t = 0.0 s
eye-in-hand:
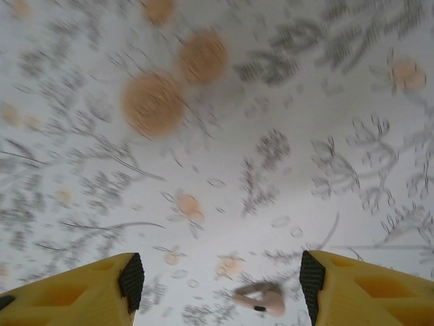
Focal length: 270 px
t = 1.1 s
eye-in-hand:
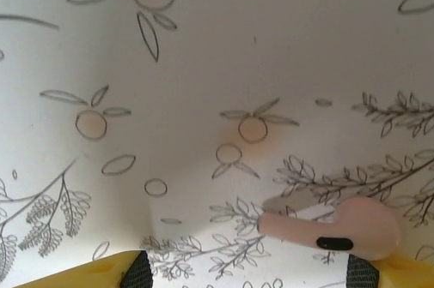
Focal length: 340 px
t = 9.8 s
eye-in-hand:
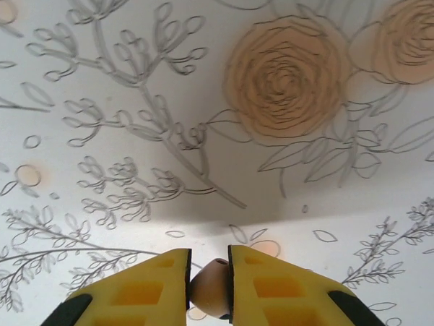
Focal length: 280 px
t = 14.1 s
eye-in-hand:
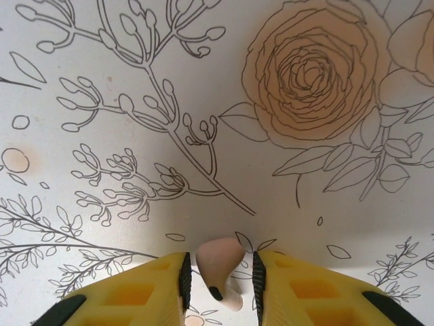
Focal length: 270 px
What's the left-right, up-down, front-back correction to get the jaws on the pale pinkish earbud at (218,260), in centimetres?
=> 0.1 cm left, 0.3 cm up, 0.2 cm back
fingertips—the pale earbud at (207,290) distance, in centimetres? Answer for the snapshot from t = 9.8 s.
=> 0.9 cm
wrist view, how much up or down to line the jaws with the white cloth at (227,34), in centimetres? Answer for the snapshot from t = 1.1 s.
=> 6.2 cm up
